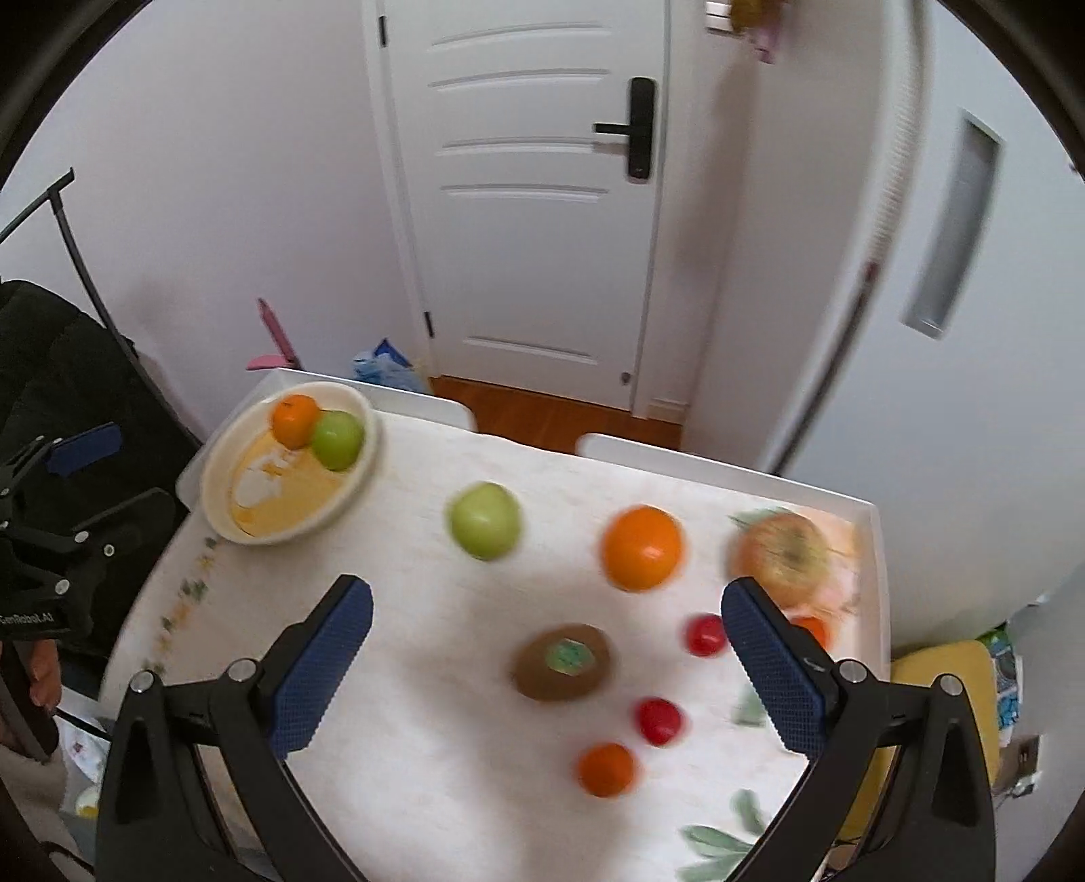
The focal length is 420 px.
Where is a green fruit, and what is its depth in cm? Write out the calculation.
Location: (483, 515)
Opposite edges: (461, 493), (512, 548)
Size in the image = sqrt((512 - 461)^2 + (548 - 493)^2) = 75 px
Actual size: about 5.2 cm
Depth = focal length * actual size / size in the image = 420 * 5.2 / 75 = 29.1 cm
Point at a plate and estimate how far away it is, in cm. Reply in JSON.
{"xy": [239, 442], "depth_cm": 36.5}
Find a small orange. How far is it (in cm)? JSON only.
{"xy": [296, 414], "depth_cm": 35.3}
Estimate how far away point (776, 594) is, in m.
0.236
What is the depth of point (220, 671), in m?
0.232
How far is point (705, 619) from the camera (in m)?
0.248
